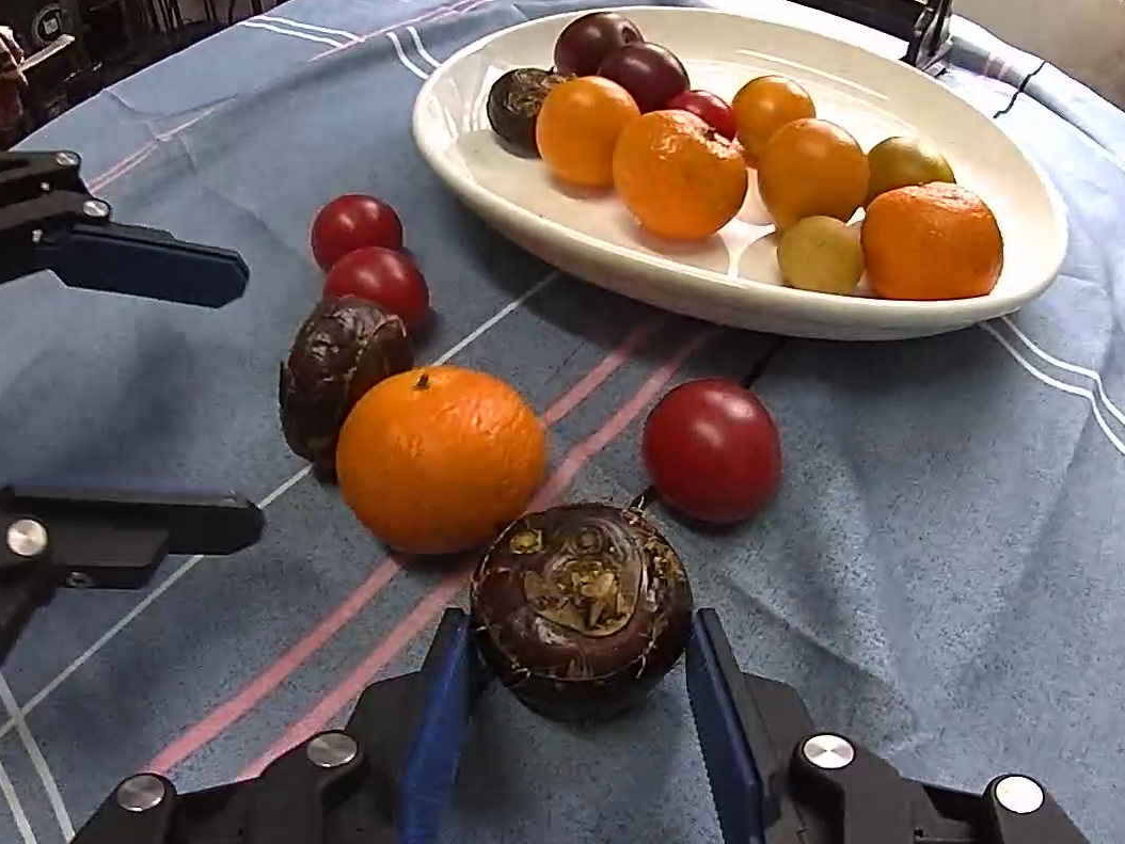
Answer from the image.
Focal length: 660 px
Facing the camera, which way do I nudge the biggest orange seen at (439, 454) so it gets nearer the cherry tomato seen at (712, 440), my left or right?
left
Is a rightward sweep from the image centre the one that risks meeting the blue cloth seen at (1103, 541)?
yes
